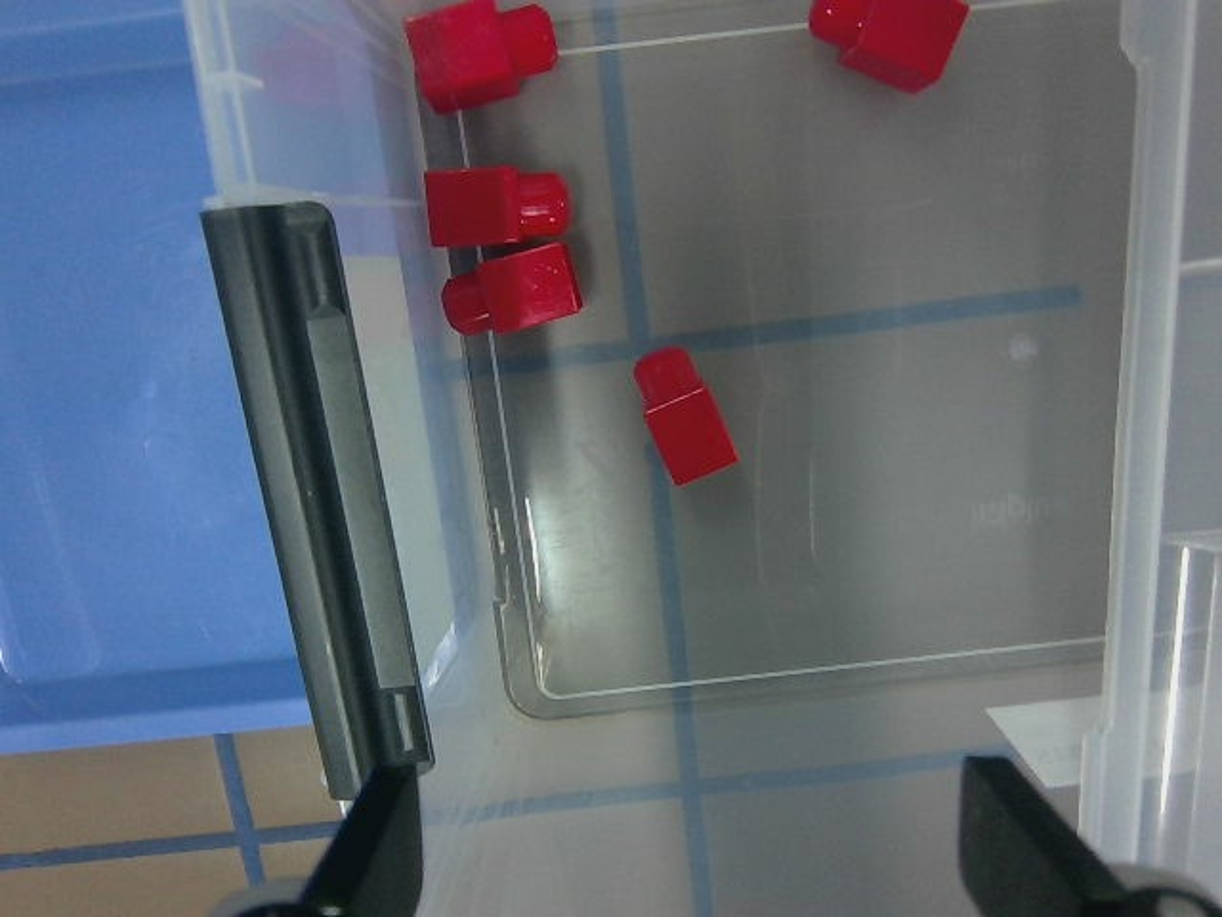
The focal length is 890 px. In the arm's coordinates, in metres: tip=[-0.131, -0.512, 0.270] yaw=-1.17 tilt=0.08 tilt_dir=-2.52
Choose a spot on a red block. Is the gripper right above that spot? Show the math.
Red block: pixel (684, 421)
Spot straight below the gripper: (634, 471)
Gap right in the image ≈ 0.021 m
Gap up in the image ≈ 0.030 m
Image right, in the arm's axes = (cos(yaw), sin(yaw)) = (cos(-1.17), sin(-1.17)) = (0.390, -0.921)
Image up, in the arm's axes = (-sin(yaw), cos(yaw)) = (0.921, 0.390)
Move = gap right × image right + gap up × image up = 0.021 × (0.390, -0.921) + 0.030 × (0.921, 0.390) = (0.036, -0.008) m
New position = tip + move = (-0.131, -0.512) + (0.036, -0.008) = (-0.095, -0.520) m
Length of the move = √(0.036² + (-0.008)²) = 0.037 m
Lined up (within 0.02 m)? 0.037 ≥ 0.02, so no
